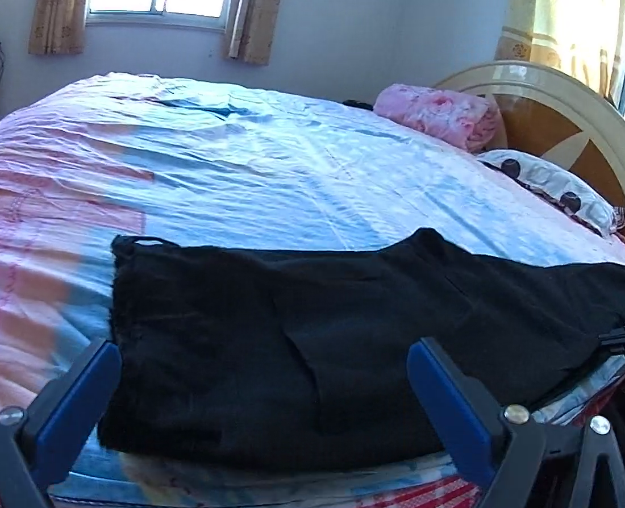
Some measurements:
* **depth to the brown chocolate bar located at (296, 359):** not in the image
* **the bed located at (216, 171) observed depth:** 457 millimetres
